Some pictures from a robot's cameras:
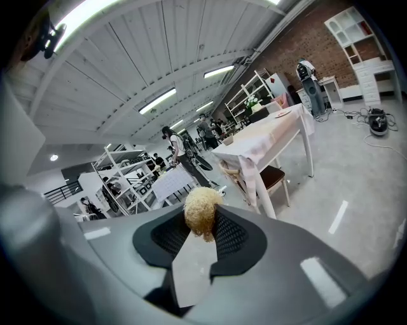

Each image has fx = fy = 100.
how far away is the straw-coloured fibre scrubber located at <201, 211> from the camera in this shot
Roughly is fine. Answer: 9 centimetres.
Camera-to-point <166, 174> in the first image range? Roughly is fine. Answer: 190 centimetres.
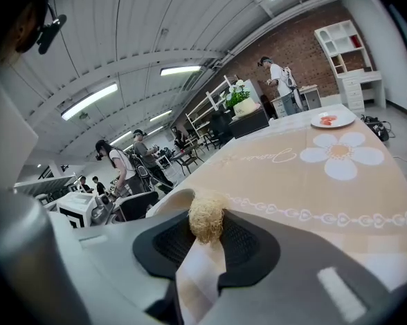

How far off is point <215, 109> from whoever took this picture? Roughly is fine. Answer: 344 centimetres.
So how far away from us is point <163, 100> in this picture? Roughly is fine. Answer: 374 centimetres.
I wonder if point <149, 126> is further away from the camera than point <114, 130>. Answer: Yes.
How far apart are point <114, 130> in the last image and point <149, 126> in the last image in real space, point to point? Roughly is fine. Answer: 151 centimetres.
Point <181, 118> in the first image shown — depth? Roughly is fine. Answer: 523 centimetres.
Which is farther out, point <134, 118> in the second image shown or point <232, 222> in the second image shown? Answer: Point <134, 118> in the second image shown.
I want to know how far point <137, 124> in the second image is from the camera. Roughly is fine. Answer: 405 centimetres.
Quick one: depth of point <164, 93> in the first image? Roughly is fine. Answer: 218 centimetres.
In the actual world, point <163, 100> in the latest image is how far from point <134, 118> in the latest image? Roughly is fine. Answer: 143 centimetres.
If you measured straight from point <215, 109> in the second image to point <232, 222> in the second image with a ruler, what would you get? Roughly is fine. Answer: 391 centimetres.
